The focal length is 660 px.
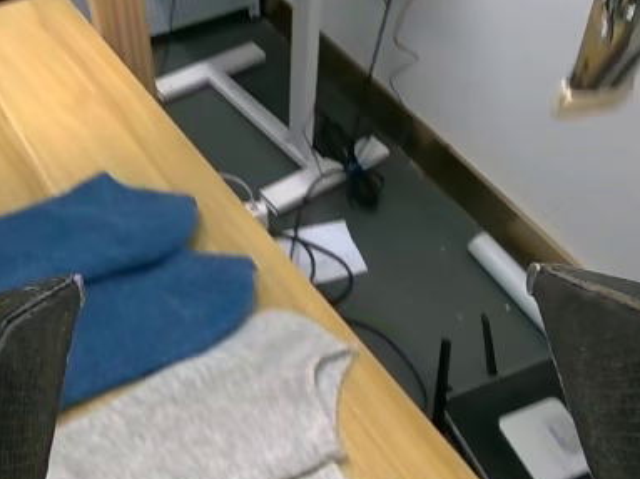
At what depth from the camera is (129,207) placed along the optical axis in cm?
41.1

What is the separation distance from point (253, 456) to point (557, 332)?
243mm

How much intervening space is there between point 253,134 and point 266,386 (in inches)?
42.83

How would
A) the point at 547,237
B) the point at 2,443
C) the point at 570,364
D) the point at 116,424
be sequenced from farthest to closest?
the point at 547,237, the point at 116,424, the point at 570,364, the point at 2,443

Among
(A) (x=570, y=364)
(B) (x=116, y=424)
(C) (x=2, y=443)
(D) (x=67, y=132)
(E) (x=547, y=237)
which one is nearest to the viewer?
(C) (x=2, y=443)

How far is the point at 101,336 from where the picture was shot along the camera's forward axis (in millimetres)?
349

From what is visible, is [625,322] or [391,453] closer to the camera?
[625,322]

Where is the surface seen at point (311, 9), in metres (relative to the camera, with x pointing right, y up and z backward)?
(-0.015, 0.393, -1.099)

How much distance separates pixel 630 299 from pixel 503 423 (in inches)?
38.28

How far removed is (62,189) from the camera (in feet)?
1.436

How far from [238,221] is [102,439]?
0.167 m

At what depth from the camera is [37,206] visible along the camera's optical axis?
40.8 centimetres

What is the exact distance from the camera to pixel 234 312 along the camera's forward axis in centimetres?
37.2

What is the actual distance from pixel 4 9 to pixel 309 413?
1.685 ft

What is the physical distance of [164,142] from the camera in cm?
47.6

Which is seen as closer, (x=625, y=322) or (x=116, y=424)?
(x=625, y=322)

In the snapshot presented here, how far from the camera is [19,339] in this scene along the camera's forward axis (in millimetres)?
76

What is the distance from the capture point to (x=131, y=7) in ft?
1.877

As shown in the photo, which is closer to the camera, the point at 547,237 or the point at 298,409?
the point at 298,409

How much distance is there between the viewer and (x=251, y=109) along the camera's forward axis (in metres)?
1.375

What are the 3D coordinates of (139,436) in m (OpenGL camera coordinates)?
(-0.089, -0.097, -0.316)

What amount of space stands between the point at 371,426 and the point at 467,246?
93.0 cm

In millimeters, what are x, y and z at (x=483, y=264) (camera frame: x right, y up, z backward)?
(288, -43, -1194)
